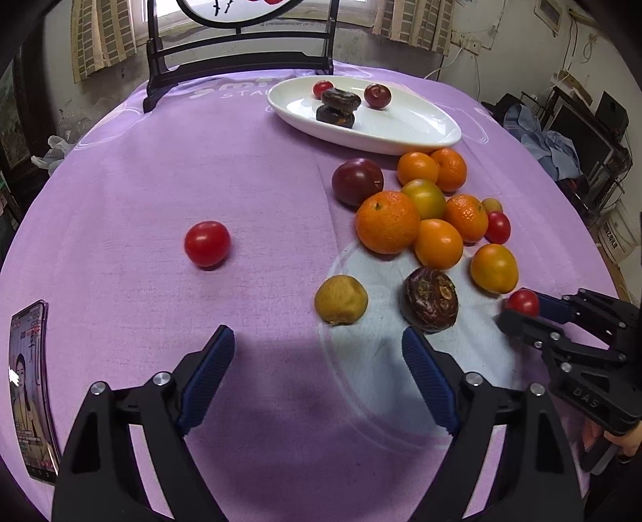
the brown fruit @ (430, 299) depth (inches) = 5.0
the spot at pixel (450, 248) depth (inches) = 5.8
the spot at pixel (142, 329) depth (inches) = 4.8
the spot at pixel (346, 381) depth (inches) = 4.8
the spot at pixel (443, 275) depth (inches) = 5.6
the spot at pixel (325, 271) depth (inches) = 6.2
